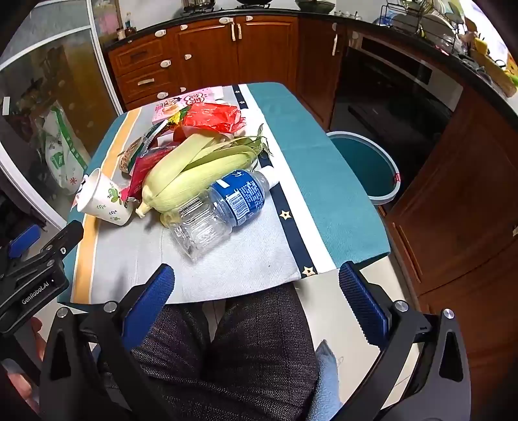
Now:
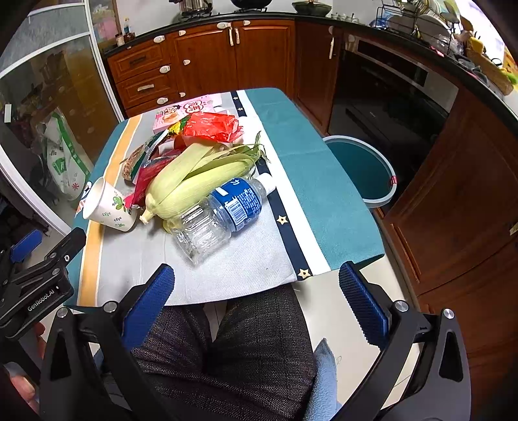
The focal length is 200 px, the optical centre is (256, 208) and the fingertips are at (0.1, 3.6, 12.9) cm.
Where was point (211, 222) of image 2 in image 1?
[211, 216]
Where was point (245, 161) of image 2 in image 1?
[247, 153]
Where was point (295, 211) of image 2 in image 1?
[298, 206]
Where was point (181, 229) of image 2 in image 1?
[179, 222]
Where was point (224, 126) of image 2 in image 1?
[226, 117]
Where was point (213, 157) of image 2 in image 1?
[214, 149]
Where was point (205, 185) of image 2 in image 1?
[205, 177]
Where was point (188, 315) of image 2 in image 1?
[186, 315]
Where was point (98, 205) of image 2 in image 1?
[93, 197]
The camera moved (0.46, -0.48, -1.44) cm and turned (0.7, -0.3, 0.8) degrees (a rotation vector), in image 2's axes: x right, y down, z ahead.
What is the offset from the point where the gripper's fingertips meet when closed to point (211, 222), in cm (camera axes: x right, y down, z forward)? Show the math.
Same point in image 1: (211, 216)
Lens distortion: small
Corrected for the turn = (211, 216) rotated by (-0.7, 0.3, -0.8) degrees = (212, 219)
Disparity in y = 219 - 222 = -3 px, too small to triangulate
Estimated depth ≈ 23.0 cm
Right of the camera ≈ -5.3 cm
Down from the camera ≈ 1.7 cm
From the fingertips = (right, down, depth) - fingertips = (-5.3, 1.7, 23.0) - (0.1, 3.6, 12.9) = (-5.4, -1.9, 10.1) cm
Would the fingertips close on that exact spot? no
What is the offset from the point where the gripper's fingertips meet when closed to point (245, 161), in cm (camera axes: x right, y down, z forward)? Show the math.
Same point in image 1: (247, 153)
Lens distortion: small
Corrected for the turn = (247, 153) rotated by (-0.7, 0.3, -0.8) degrees = (247, 156)
Disparity in y = 156 - 161 = -5 px, too small to triangulate
Estimated depth ≈ 32.7 cm
Right of the camera ≈ -1.9 cm
Down from the camera ≈ -8.0 cm
From the fingertips = (right, down, depth) - fingertips = (-1.9, -8.0, 32.7) - (0.1, 3.6, 12.9) = (-2.0, -11.6, 19.8) cm
Would the fingertips close on that exact spot? no
